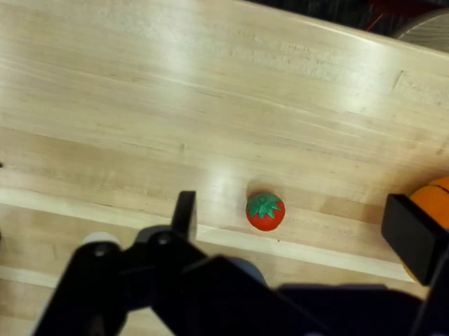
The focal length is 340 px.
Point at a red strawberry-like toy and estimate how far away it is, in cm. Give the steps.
Pixel: (266, 210)
Endpoints: (247, 202), (282, 219)
Apparent span = sqrt((282 - 247)**2 + (219 - 202)**2) = 39 px
Real span ~ 4.3 cm
Distance = focal length * real span / apparent span = 340 * 4.3 / 39 = 37.5 cm
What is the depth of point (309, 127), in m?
0.377
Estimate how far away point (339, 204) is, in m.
0.418
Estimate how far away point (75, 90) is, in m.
0.362
